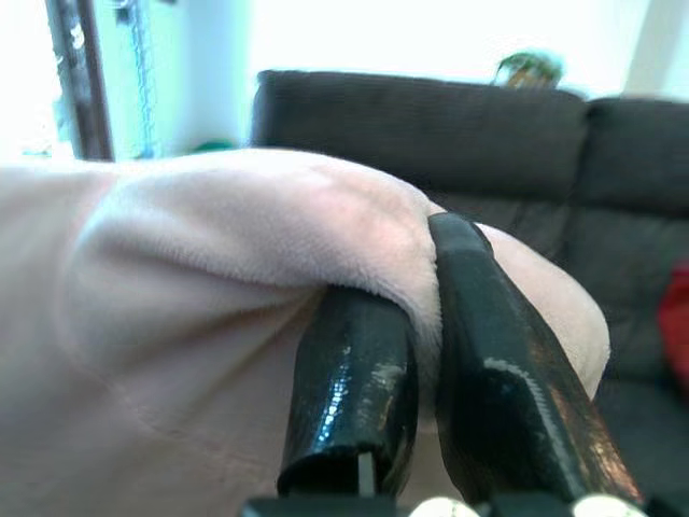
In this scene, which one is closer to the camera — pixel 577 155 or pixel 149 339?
pixel 149 339

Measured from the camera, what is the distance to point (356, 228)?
0.07 metres

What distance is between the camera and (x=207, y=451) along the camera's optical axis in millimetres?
90

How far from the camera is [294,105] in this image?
2.853 feet

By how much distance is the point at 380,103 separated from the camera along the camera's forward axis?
837 mm

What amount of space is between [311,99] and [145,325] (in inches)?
33.01

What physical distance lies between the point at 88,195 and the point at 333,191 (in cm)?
7.1

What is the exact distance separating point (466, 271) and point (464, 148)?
2.668 feet

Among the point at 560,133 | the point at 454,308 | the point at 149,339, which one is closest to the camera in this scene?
the point at 454,308

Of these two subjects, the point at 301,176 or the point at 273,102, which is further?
the point at 273,102

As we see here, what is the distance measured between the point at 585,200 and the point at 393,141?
15.25 inches

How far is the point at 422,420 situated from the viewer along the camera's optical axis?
0.07 metres

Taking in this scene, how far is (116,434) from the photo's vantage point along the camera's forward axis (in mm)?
91

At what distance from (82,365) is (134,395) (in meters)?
0.01

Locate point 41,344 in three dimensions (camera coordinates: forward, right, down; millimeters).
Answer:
(94, -65, 21)

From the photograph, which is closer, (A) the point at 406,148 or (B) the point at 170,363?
(B) the point at 170,363

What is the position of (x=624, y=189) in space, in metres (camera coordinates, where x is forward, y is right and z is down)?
(0.806, 0.526, -0.110)

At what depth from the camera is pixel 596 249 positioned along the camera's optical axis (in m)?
0.82

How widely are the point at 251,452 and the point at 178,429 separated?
1.6 cm

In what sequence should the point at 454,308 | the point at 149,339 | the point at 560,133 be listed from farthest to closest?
the point at 560,133 > the point at 149,339 > the point at 454,308

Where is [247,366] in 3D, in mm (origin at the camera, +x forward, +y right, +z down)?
(82, -18, 22)

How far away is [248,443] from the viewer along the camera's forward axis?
0.288 feet

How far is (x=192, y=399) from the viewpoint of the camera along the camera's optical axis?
0.09 meters
